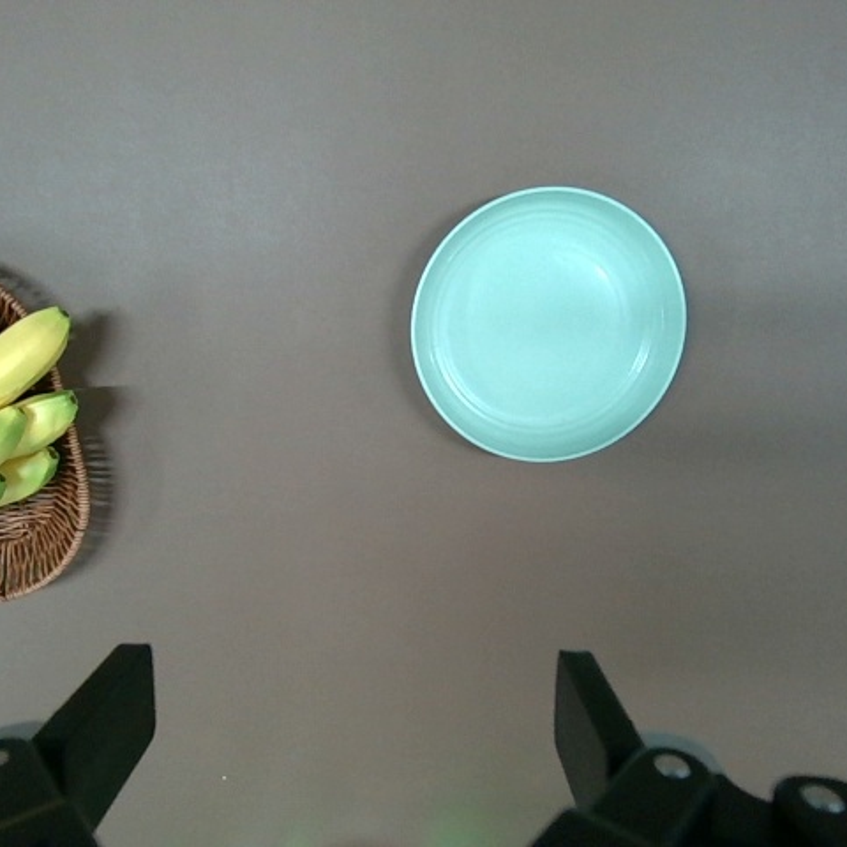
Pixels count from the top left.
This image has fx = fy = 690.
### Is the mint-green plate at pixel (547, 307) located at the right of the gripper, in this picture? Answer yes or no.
Yes

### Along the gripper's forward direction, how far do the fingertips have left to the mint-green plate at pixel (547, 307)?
That'd be 14.1 inches.

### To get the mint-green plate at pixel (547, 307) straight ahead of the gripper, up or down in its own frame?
The gripper should go up.

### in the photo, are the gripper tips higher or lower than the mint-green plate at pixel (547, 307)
The gripper tips are lower in the photo.

